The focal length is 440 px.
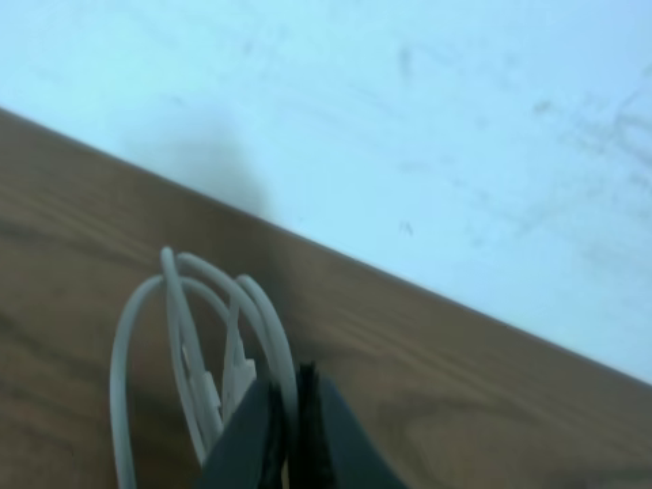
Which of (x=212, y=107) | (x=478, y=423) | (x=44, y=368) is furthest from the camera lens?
(x=478, y=423)

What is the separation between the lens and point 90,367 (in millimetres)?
194

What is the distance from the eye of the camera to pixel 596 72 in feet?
0.654

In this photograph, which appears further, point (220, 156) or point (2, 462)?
point (220, 156)

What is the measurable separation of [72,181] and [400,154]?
189 millimetres

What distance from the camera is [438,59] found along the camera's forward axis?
20.7 cm

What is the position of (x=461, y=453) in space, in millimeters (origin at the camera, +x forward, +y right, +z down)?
(250, 75, 116)

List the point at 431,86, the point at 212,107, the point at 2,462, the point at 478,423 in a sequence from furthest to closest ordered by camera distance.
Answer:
1. the point at 478,423
2. the point at 212,107
3. the point at 431,86
4. the point at 2,462

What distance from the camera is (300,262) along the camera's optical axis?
0.926ft

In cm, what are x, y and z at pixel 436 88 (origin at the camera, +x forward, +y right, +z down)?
(21.6, 5.3, -7.5)

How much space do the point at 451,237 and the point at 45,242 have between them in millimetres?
231

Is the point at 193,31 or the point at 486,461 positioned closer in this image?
the point at 193,31

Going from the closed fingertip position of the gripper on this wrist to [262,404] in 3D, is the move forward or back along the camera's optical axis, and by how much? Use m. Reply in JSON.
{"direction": "back", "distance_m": 0.017}

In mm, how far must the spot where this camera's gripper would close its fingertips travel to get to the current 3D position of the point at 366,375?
167

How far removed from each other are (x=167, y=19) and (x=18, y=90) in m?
0.123

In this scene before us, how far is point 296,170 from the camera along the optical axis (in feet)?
0.870

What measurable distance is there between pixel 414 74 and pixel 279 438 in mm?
185

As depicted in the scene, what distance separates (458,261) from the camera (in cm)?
29.3

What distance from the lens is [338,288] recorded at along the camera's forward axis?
28.3 centimetres

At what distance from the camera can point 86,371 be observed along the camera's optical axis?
0.632 feet

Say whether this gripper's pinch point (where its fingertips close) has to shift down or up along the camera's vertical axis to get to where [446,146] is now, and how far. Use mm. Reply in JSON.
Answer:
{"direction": "up", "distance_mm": 85}

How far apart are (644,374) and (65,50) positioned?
0.441 meters

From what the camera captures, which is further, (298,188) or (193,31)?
(298,188)

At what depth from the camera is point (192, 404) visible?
0.195 metres

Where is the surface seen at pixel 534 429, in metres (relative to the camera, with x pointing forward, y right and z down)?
(0.281, 0.128, 0.115)

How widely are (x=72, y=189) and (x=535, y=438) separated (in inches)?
12.38

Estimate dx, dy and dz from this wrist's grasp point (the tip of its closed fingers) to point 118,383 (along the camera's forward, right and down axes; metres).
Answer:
(0.095, -0.084, 0.028)
